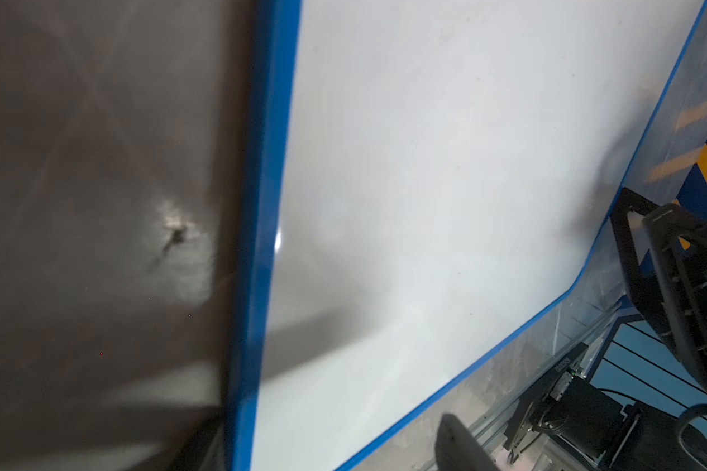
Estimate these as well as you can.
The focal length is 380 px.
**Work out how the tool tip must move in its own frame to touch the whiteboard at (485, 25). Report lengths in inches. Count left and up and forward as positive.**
-1.4, 3.4, 1.5

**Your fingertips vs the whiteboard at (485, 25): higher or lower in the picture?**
lower

